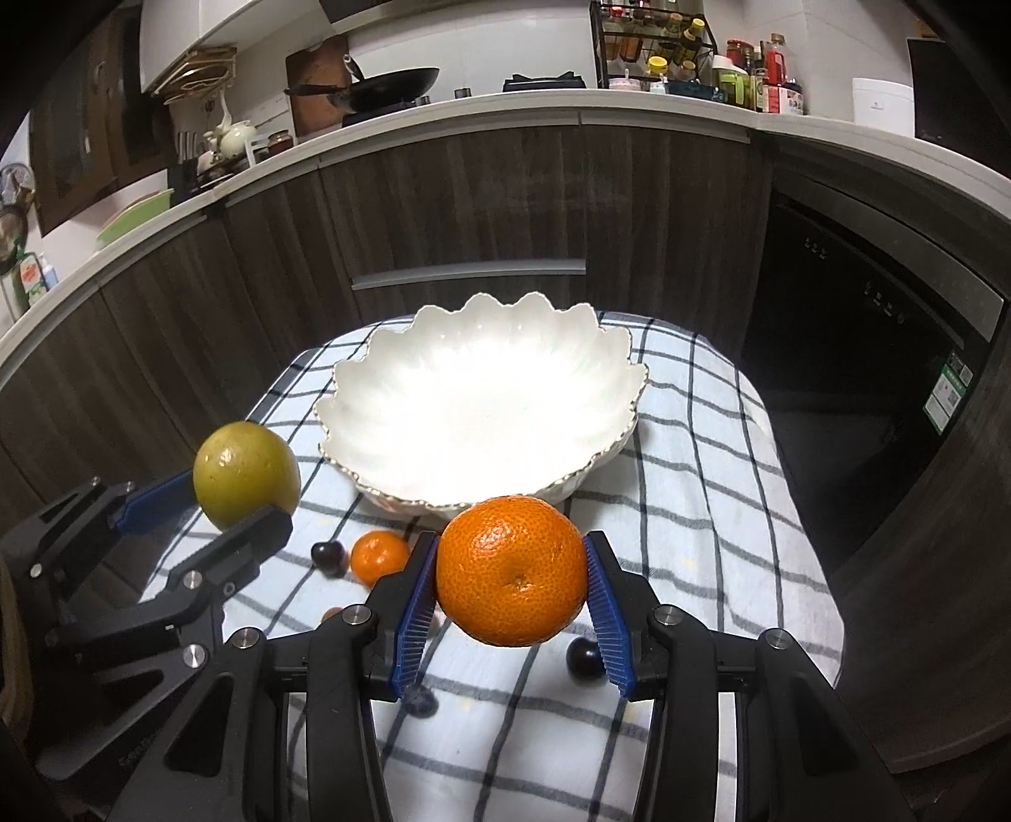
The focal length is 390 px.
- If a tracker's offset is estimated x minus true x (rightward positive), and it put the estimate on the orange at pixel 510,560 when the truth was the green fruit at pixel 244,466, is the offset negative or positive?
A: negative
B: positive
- B
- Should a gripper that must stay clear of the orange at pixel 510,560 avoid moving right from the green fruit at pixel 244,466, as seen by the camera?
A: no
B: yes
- B
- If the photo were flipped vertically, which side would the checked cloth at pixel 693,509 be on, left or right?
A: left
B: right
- B
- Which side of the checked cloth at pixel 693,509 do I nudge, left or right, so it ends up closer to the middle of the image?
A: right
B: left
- A
